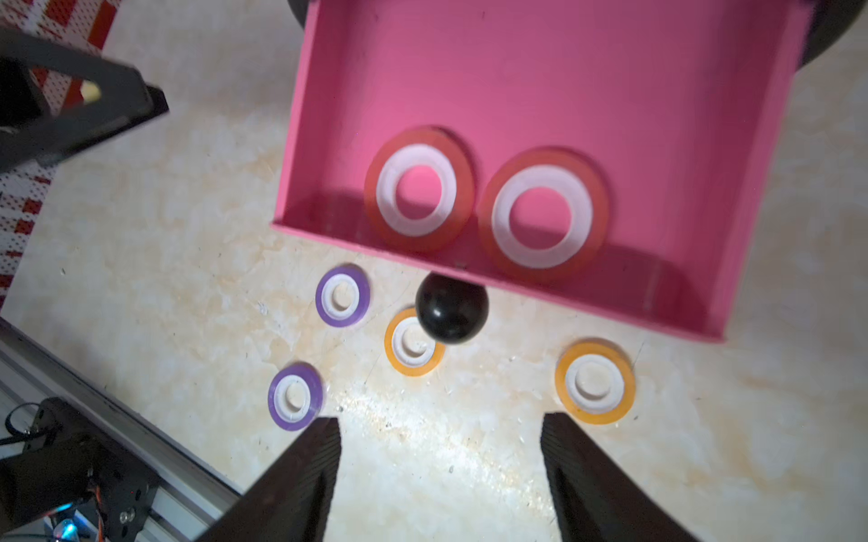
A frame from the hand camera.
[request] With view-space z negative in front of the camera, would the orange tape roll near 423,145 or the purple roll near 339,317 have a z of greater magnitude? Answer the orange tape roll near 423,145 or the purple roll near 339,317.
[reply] the purple roll
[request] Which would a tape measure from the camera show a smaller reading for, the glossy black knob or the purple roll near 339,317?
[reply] the glossy black knob
